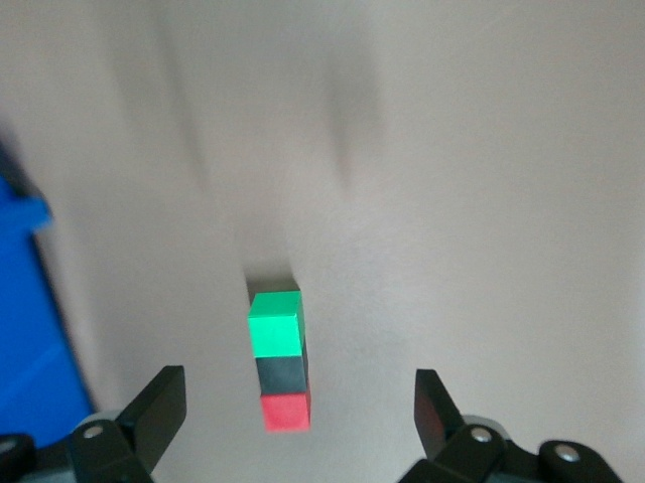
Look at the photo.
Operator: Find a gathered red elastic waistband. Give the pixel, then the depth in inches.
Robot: no gathered red elastic waistband visible
Operator: What is the direct line distance between point [587, 220] and the green cube at [275, 324]? Report lengths in inches.
Robot: about 9.0 inches
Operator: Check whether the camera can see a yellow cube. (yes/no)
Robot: no
